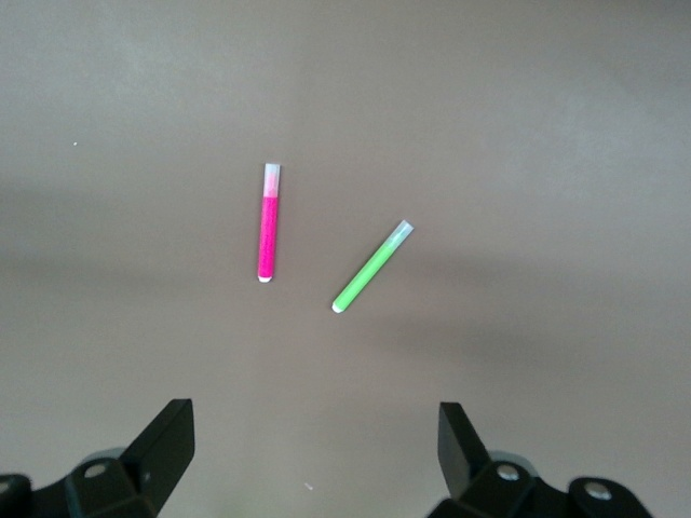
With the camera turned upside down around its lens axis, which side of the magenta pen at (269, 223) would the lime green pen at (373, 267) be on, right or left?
Left.

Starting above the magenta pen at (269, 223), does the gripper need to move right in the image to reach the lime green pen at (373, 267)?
Yes.

